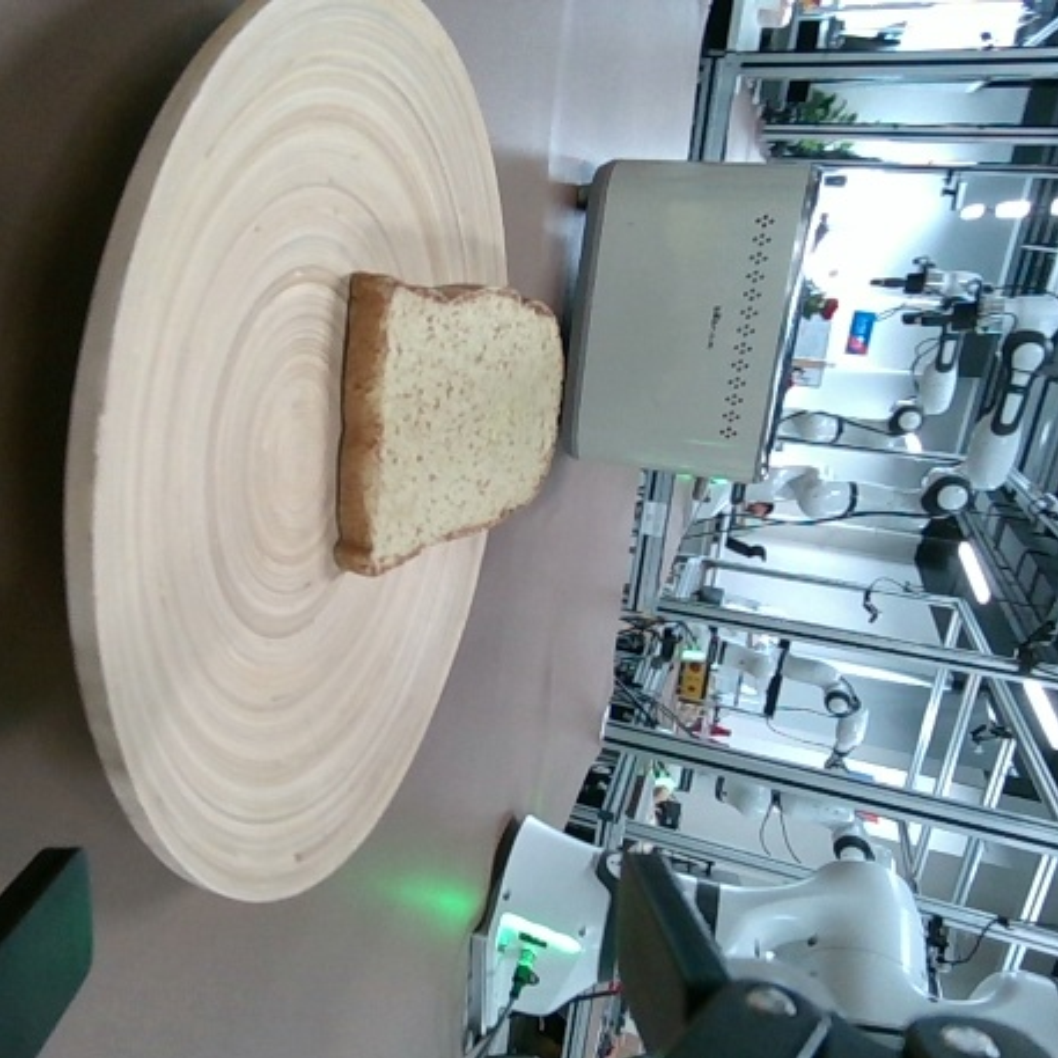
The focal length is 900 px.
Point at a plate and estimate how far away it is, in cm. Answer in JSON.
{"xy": [230, 628], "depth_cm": 29.4}
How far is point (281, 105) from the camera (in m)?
0.25
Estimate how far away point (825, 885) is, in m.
0.85
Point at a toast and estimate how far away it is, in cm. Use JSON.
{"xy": [454, 417], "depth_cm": 38.2}
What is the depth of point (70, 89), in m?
0.21
